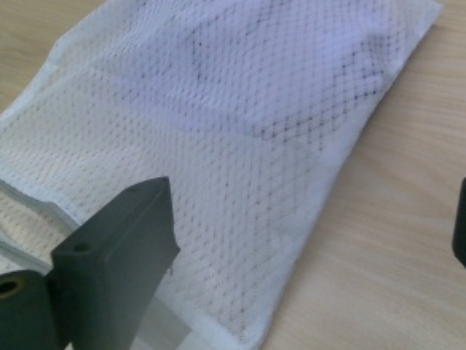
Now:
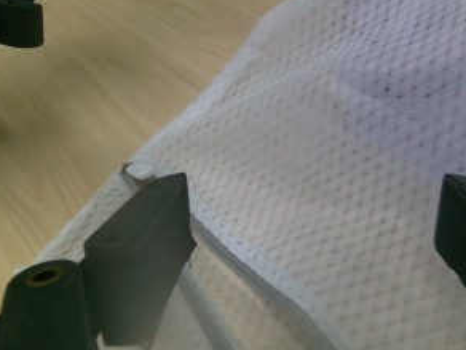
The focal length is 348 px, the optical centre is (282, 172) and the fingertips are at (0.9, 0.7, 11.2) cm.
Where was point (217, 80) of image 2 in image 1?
[27, 90]
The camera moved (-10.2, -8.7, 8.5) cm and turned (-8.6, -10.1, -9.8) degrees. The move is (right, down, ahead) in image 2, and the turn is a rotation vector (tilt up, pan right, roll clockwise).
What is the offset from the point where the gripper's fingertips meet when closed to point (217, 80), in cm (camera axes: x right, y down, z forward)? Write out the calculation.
Same point in image 1: (27, 90)
Lens distortion: small
Corrected for the turn = (27, 90) rotated by (8.6, 10.1, 9.8) degrees = (121, 8)
Parallax in x = 121 - 217 = -96 px
Pixels from centre = 121 - 282 = -161 px
Depth = (focal length * move right - pixels from centre * move ahead) / parallax = (348 * (-10.2) - (-161) * 8.5) / (-96) = (-3549.6 - (-1368.5)) / (-96) = -2181.1 / (-96) = 22.7 cm
Right of the camera = (x - centre x) * depth / focal length = (217 - 282) * 22.7 / 348 = -4.2 cm
Down from the camera = (y - centre y) * depth / focal length = (80 - 172) * 22.7 / 348 = -6.0 cm
From the fingertips = (right, down, depth) - fingertips = (-4.2, -6.0, 22.7) - (0.9, 0.7, 11.2) = (-5.1, -6.7, 11.5) cm
If I closed now, would that point be between the fingertips? no
